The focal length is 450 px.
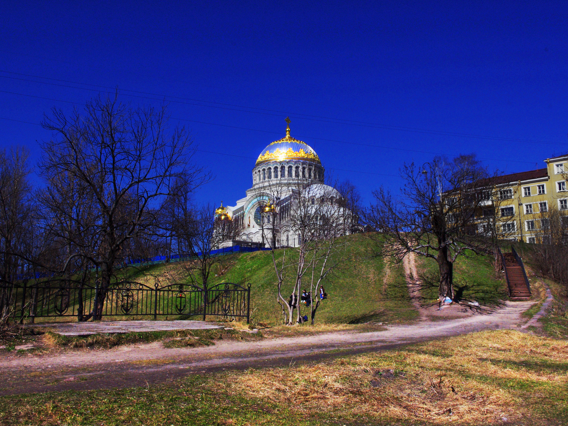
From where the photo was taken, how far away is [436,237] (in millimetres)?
28424

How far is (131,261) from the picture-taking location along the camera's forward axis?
79.2 ft

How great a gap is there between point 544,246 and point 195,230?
68.6 feet

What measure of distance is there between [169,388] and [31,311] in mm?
8376

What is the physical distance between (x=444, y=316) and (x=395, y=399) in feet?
53.1

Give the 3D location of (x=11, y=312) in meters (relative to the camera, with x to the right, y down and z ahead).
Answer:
(-4.98, 1.82, 8.08)

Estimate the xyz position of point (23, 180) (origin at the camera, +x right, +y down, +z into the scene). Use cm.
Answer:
(-1514, -186, 2570)

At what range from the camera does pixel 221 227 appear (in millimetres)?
44550

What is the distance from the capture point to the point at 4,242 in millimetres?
24203

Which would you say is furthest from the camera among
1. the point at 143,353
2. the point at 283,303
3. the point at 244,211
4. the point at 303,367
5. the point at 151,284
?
the point at 244,211

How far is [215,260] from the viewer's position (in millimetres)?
35067

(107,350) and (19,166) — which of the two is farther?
(19,166)

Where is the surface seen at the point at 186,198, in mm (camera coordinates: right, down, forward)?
(-4442, -666, 20231)

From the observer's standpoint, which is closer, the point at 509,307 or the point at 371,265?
the point at 509,307

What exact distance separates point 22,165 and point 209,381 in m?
26.4

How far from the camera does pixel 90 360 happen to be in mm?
6615

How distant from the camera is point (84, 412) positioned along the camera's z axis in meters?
3.71

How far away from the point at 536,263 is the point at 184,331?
2592 cm

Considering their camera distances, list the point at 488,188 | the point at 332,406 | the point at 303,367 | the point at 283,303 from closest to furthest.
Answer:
the point at 332,406, the point at 303,367, the point at 283,303, the point at 488,188

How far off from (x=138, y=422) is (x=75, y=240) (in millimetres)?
11406

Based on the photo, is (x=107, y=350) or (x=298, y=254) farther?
(x=298, y=254)

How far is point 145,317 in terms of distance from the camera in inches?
876

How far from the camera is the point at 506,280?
82.9 ft
